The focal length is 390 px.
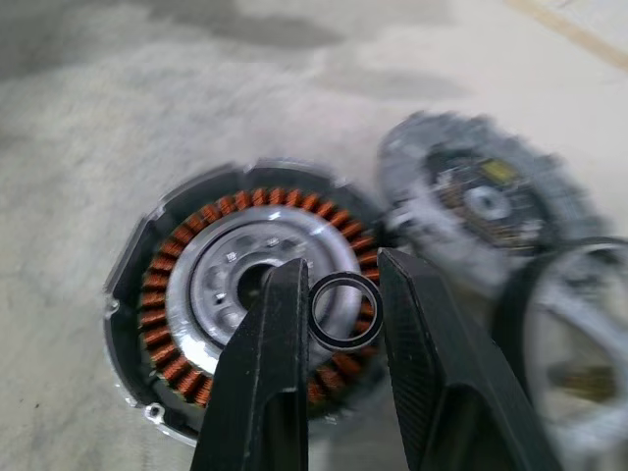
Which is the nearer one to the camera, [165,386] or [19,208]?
[165,386]

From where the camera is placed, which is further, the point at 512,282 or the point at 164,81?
the point at 164,81

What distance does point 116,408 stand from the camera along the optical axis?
115 mm

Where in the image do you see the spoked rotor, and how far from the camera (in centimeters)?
(573, 343), 11.8 centimeters

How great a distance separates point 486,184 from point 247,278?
96 mm

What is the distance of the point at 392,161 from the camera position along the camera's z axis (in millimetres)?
149

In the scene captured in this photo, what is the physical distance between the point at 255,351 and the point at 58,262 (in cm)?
11.7

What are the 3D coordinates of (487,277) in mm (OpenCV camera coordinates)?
(59, 14, 126)

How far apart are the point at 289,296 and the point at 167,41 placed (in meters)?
0.206

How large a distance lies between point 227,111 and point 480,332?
0.537 feet

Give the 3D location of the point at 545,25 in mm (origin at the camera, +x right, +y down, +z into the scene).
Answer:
(141, -125, 227)

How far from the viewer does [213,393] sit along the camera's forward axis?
6.1 centimetres

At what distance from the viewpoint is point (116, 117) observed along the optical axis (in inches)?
7.42

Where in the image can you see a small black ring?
[345,310]

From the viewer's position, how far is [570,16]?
0.755 feet

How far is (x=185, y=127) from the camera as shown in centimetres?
18.5

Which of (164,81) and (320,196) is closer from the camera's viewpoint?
(320,196)

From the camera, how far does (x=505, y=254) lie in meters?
0.131

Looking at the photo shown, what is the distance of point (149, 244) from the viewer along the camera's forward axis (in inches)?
5.30
